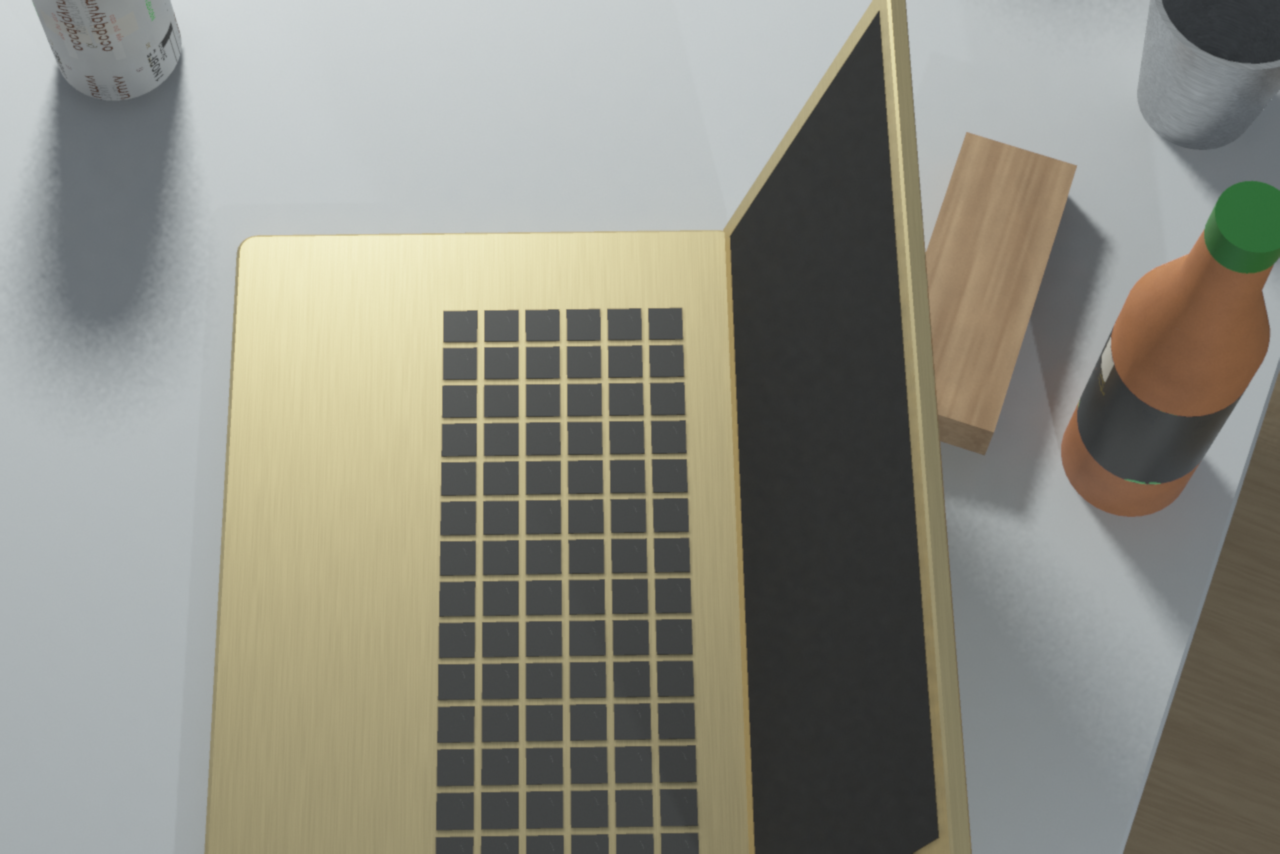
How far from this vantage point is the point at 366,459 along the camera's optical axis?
1.048m

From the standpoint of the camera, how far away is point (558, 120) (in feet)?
3.715

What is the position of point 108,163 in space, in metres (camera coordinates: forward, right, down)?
(1.120, -0.256, -0.127)

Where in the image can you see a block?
[988,277]

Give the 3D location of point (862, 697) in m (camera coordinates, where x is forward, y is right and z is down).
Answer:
(0.865, 0.083, 0.101)

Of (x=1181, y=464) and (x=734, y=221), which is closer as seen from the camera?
(x=1181, y=464)

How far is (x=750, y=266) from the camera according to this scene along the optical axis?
104.9 centimetres

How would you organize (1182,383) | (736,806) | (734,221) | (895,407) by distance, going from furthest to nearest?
1. (734,221)
2. (736,806)
3. (1182,383)
4. (895,407)

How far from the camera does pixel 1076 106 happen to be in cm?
114.0

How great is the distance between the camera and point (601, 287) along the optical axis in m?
1.084

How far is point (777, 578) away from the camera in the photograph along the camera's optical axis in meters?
0.973

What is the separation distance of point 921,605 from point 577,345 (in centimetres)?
30.2

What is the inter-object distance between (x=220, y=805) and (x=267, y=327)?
8.85 inches

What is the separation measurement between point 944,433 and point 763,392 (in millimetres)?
98

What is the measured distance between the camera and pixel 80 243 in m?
1.102

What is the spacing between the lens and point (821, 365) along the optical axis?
94.3cm

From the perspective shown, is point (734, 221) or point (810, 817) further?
point (734, 221)

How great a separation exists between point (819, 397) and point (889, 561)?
0.366ft
